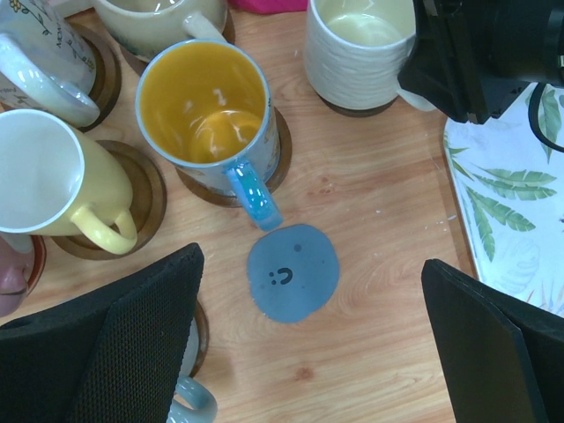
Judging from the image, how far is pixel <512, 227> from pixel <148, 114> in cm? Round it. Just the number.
32

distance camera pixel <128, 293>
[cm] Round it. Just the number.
10

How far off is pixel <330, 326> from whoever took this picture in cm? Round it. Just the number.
34

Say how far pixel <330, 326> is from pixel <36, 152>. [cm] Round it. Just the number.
28

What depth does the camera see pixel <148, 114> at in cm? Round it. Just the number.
25

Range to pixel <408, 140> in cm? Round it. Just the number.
36

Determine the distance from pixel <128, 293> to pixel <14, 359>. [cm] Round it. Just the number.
4

